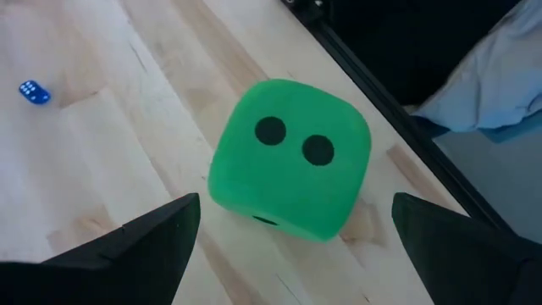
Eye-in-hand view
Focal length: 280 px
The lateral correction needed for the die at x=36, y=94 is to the left.
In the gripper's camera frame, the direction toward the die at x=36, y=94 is up.
